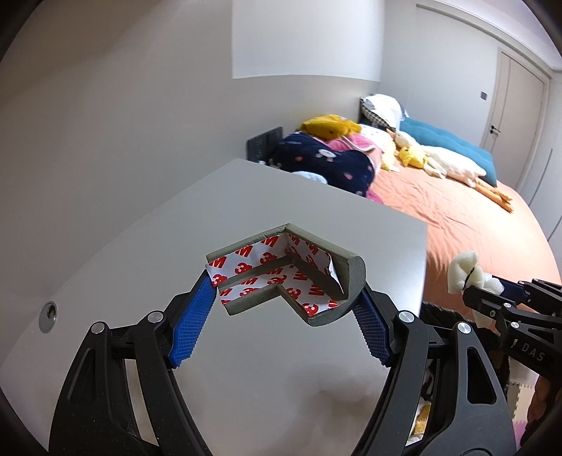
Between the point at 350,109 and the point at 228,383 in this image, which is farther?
the point at 350,109

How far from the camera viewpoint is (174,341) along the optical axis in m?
0.061

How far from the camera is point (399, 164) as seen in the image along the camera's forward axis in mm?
1236

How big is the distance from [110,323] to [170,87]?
403mm

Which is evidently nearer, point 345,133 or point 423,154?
point 345,133

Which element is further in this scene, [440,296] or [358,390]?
[440,296]

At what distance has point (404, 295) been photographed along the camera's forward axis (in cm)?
25.7

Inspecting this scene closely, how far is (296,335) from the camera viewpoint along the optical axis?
0.727 feet

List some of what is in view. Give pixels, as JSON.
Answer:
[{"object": "single round grommet", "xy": [48, 312]}]

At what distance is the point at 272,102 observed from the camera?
58.3 cm

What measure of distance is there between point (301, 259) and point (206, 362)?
18.2 centimetres

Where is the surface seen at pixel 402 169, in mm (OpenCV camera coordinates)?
(755, -339, 1185)

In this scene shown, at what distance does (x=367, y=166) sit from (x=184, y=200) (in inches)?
19.12

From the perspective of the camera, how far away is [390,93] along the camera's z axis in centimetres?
212.0

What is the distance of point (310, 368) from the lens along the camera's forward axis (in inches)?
7.57

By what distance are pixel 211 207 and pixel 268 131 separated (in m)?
0.351

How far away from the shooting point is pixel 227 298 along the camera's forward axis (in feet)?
0.311

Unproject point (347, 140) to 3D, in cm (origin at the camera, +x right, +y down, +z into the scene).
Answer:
(23.6, -30.4, 72.8)
